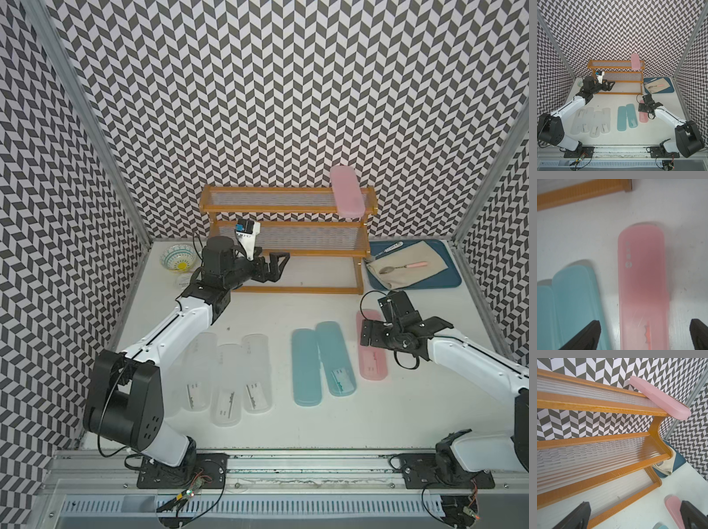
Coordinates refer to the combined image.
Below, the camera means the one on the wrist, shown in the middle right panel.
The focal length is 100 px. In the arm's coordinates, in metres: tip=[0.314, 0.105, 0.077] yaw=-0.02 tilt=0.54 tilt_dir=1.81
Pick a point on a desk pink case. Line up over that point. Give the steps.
Desk pink case: pixel (642, 275)
Where the gripper would land: (644, 303)
Offset right in the picture ≈ -0.003 m
Offset up in the picture ≈ 0.041 m
Picture right, in the arm's axes = (cos(yaw), sin(yaw)) = (cos(-0.02), sin(-0.02)) = (1.000, -0.020)
Picture up, in the arm's axes = (-sin(yaw), cos(yaw)) = (0.020, 1.000)
Move = offset right × picture right + offset up × picture up = -0.003 × (1.000, -0.020) + 0.041 × (0.020, 1.000) = (-0.002, 0.041) m
Target = tip + move = (0.314, 0.105) + (-0.002, 0.041) = (0.312, 0.146) m
Distance to move = √((-0.002)² + 0.041²) = 0.041 m
Lined up to begin with (within 0.02 m)? 0.041 ≥ 0.02, so no
